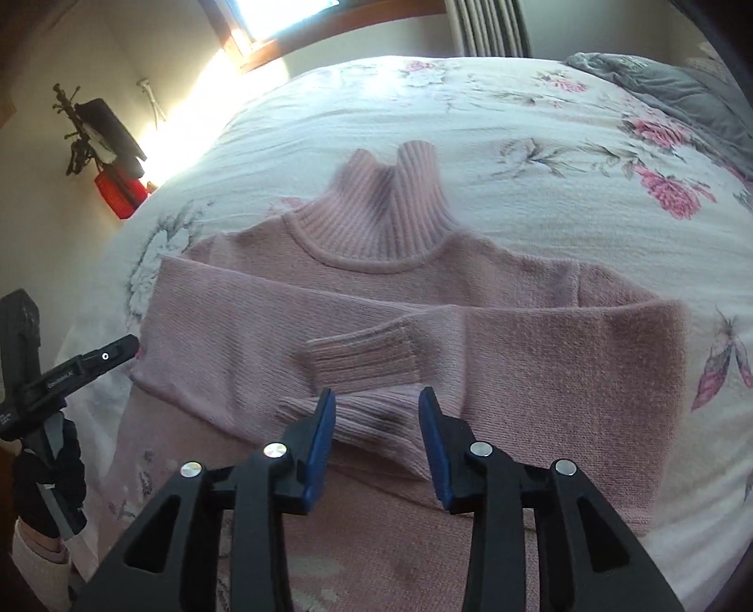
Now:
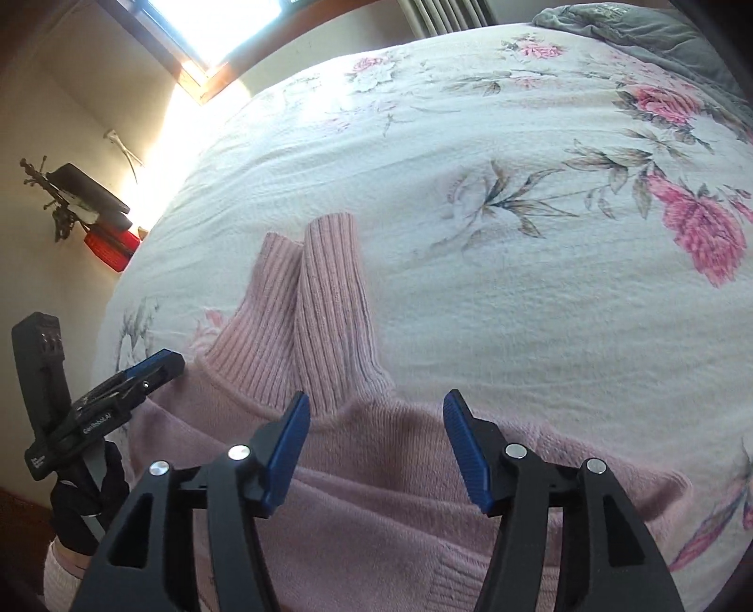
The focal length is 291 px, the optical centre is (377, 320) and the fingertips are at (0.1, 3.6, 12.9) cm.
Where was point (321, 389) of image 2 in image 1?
[412, 236]
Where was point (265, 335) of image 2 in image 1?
[350, 212]
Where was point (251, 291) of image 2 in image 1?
[338, 184]
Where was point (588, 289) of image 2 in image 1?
[594, 203]
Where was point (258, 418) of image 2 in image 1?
[339, 267]
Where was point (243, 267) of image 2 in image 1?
[322, 173]
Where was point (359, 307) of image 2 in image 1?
[441, 198]
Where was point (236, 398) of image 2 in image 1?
[316, 253]
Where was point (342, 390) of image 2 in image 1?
[432, 238]
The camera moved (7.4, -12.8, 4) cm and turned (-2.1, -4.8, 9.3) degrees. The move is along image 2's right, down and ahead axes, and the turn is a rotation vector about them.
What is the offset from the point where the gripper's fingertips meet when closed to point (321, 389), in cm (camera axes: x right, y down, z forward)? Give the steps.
In image 1: (412, 236)
Lens distortion: small
With the camera's turn undone = (412, 236) rotated by (2.1, 4.8, -9.3) degrees = (422, 217)
Disparity in y = 217 - 389 = -172 px
Pixels from centre = 217 - 320 = -103 px
Depth = (focal length · move down - pixels from centre · move ahead) / disparity = (291 · (-12.8) - (-103) · 4) / (-172) = (-3724.8 - (-412)) / (-172) = -3312.8 / (-172) = 19.3 cm
Right of the camera ≈ -3.8 cm
Down from the camera ≈ 4.7 cm
Offset = (right, down, depth) - fingertips = (-3.8, 4.7, 19.3) - (0.1, 3.6, 12.9) = (-3.9, 1.1, 6.4) cm
Between the fingers? no
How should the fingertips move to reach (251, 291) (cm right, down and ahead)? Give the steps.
In image 1: (338, 184)
Lens distortion: too large to triangulate
Estimated depth ≈ 24.6 cm
Right of the camera ≈ -11.4 cm
Down from the camera ≈ -2.6 cm
Offset = (right, down, depth) - fingertips = (-11.4, -2.6, 24.6) - (0.1, 3.6, 12.9) = (-11.5, -6.2, 11.7) cm
Between the fingers? no
